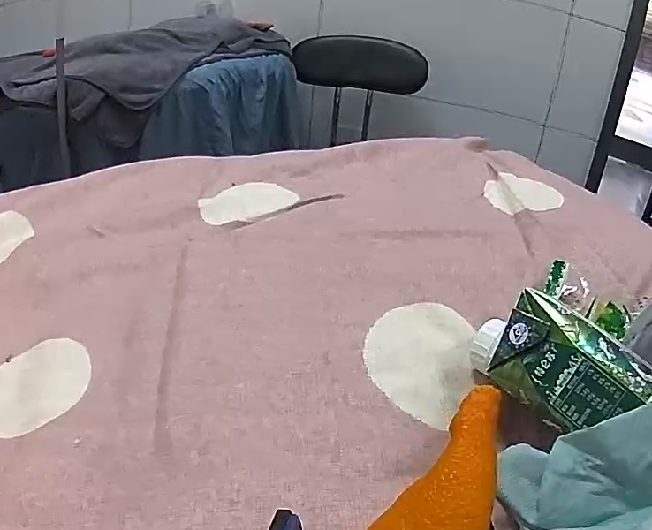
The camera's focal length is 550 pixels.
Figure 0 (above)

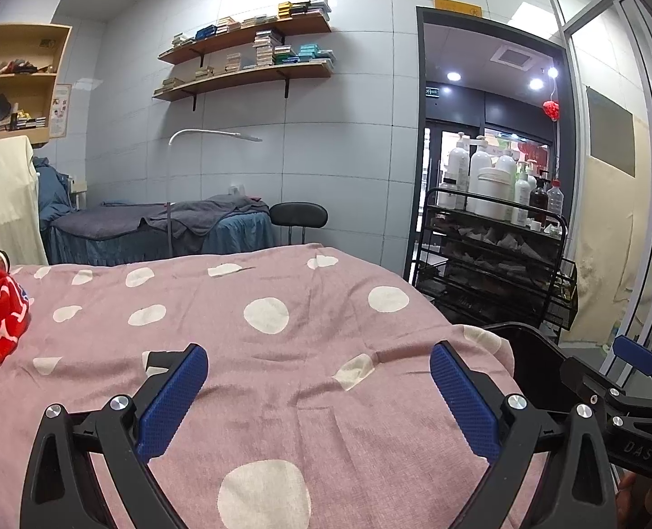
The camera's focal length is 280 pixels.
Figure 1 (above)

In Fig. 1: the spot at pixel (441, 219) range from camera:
86cm
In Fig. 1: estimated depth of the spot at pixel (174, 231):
95cm
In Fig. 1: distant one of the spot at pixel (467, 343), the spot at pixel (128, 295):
the spot at pixel (128, 295)
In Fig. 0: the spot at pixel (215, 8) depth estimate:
136cm
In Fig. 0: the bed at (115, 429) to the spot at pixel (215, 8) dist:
141cm
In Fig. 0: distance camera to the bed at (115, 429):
21cm
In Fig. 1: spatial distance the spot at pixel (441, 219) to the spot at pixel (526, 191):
31cm
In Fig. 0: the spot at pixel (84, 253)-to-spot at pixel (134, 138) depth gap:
49cm
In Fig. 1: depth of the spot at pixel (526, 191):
67cm
